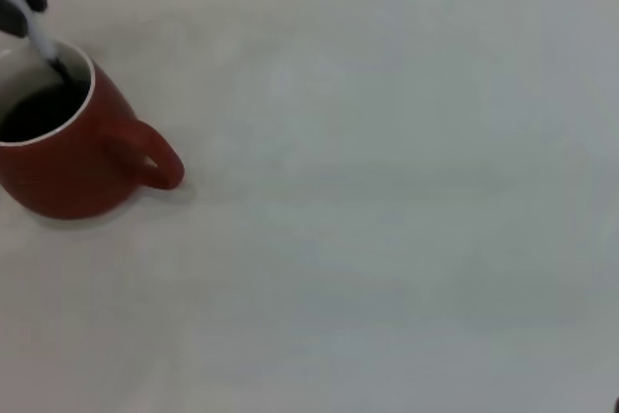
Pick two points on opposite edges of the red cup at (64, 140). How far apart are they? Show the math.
Actual size ~ 9.9 cm
Endpoints: (8, 192), (118, 92)
Size in the image = sqrt((118 - 8)**2 + (192 - 92)**2) = 149 px
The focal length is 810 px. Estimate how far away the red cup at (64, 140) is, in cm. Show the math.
Depth = focal length * actual size / size in the image = 810 * 9.9 / 149 = 53.8 cm
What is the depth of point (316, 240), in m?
0.540
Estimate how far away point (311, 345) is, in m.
0.503
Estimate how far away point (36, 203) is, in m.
0.541
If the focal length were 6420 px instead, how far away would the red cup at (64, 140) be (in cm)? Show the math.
Depth = focal length * actual size / size in the image = 6420 * 9.9 / 149 = 426.6 cm
